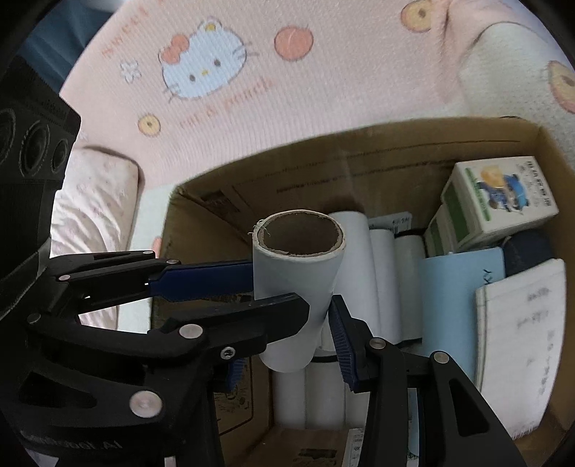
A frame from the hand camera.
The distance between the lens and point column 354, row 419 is 6.0 in.
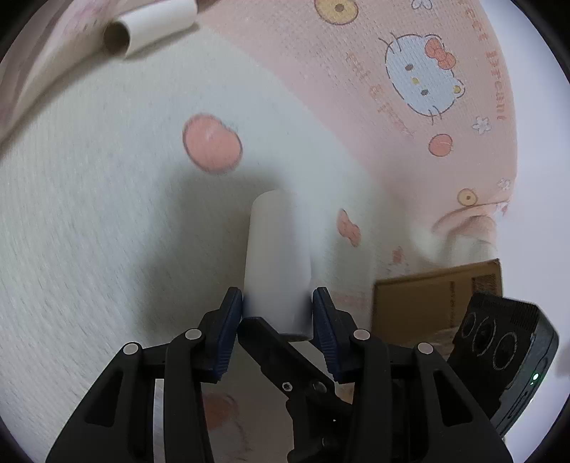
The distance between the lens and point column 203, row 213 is 5.8 in.
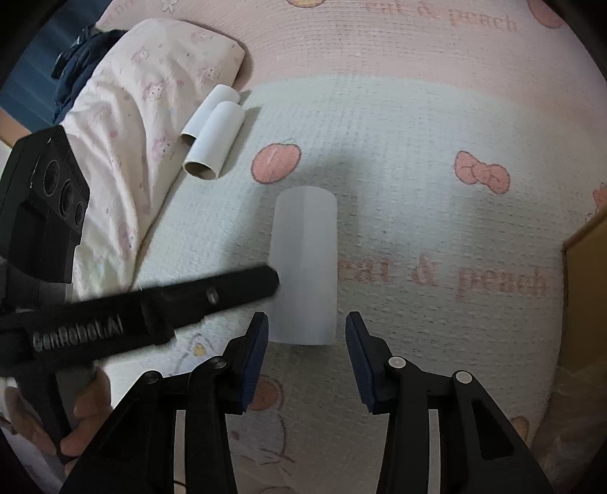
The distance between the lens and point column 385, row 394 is 2.5 in.
